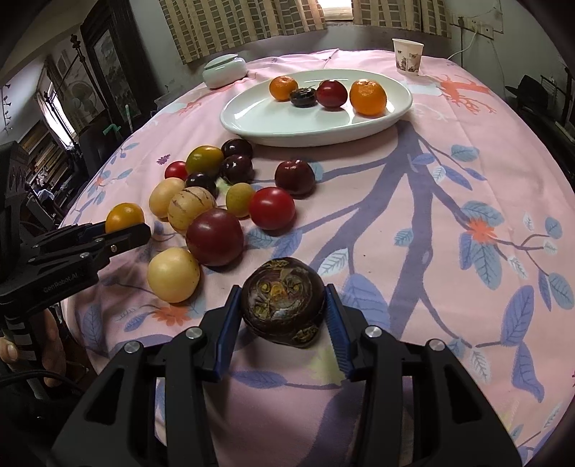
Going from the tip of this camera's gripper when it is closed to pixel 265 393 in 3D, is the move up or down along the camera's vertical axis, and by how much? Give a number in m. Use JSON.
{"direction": "down", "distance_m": 0.034}

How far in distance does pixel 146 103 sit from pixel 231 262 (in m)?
1.819

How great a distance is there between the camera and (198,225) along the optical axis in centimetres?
13.6

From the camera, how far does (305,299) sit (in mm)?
102

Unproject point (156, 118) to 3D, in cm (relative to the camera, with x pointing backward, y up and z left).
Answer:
(-47.6, 32.4, 35.8)

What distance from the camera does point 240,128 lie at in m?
0.254

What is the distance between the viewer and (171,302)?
133 mm

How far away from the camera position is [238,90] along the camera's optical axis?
16.37 inches

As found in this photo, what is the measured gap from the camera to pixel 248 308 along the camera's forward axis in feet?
0.338

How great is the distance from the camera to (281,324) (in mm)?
97

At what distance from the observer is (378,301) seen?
11.5 centimetres

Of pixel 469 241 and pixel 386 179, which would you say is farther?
pixel 386 179

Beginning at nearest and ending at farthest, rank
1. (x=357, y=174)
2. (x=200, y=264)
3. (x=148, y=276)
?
(x=148, y=276)
(x=200, y=264)
(x=357, y=174)

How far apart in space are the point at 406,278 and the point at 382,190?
0.077 m

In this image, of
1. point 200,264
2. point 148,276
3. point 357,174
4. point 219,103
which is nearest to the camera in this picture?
point 148,276

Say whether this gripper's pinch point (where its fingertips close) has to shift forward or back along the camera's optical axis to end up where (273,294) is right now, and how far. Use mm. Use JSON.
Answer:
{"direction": "back", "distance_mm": 25}

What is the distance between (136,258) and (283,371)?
0.570ft

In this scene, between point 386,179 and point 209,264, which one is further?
point 386,179

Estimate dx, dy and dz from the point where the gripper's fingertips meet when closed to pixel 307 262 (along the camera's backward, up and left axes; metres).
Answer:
(-0.012, 0.019, -0.014)

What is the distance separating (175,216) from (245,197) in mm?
57

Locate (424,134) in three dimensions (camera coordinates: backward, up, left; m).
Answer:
(-0.192, 0.112, -0.156)

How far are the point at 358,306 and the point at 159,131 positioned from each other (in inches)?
20.23

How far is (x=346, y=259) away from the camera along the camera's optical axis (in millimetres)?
135

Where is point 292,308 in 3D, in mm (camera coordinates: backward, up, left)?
(-99, -34, -4)

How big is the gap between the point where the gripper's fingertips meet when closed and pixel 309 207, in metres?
0.073

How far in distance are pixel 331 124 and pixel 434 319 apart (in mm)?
222

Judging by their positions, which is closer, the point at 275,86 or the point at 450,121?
the point at 450,121
